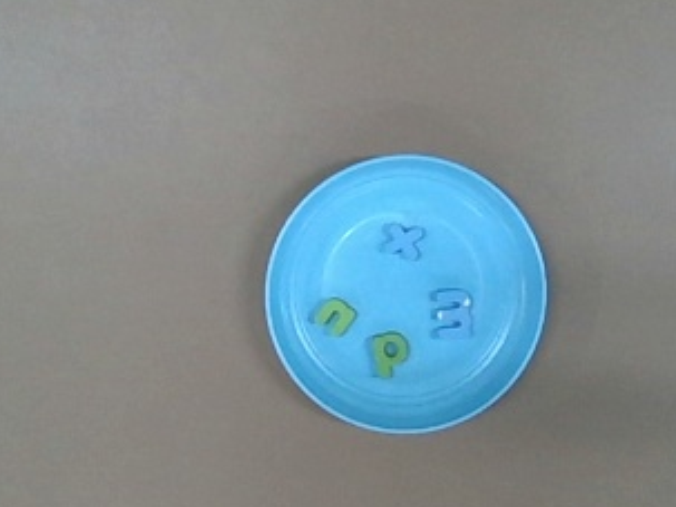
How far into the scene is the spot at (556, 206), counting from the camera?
Depth: 64.2 centimeters.
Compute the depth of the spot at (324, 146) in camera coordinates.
Looks like 63.2 centimeters.
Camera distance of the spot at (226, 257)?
Estimated at 63.8 centimeters.
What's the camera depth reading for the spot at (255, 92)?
The spot at (255, 92) sits about 62.7 centimeters away.
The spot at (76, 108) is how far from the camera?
The camera is 62.4 centimeters from the spot at (76, 108).
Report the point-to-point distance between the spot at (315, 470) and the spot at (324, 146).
My estimate is 24.3 centimeters.
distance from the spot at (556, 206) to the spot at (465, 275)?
I get 8.5 centimeters.
